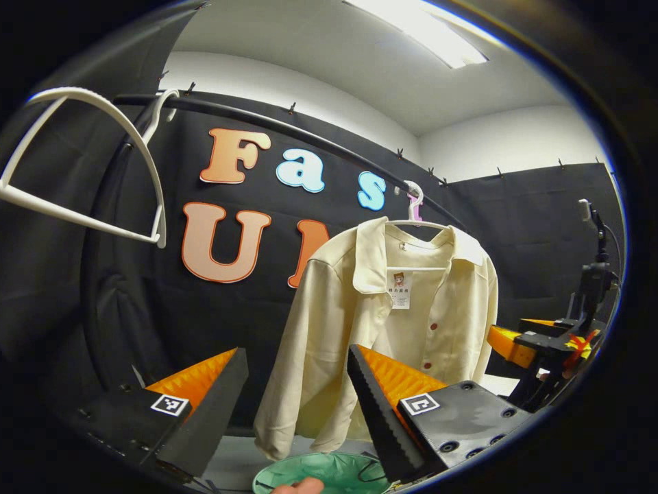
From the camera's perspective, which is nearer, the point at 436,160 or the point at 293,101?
the point at 293,101

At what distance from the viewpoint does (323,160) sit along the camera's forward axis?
0.972 metres

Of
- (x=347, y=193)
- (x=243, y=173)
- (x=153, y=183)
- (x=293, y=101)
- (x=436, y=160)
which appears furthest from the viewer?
(x=436, y=160)

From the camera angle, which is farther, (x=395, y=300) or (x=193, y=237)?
(x=193, y=237)

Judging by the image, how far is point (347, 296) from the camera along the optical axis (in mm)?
387

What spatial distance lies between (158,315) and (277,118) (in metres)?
1.137

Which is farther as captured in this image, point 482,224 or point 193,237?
point 482,224

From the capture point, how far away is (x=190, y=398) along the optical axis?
0.209 feet

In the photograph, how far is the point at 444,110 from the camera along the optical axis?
1895 millimetres

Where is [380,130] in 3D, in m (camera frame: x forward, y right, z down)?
(1.887, 0.556, -1.315)

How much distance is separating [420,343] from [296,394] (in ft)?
0.873

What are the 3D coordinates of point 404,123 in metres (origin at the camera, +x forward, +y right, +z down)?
(2.158, 0.968, -1.667)

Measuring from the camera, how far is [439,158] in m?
2.108

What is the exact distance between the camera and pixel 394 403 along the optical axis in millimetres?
74

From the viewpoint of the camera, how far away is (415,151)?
2.237m

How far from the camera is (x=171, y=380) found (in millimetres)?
74

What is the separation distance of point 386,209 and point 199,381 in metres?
1.125

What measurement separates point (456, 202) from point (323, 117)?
1.257m

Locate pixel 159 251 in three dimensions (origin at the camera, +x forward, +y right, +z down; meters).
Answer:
(0.618, -0.606, 0.017)

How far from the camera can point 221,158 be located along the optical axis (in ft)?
2.457

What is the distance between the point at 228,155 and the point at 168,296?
679 mm

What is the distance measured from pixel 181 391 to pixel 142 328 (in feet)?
2.669

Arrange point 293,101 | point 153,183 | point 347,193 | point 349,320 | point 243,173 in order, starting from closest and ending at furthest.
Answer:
point 349,320, point 153,183, point 243,173, point 347,193, point 293,101
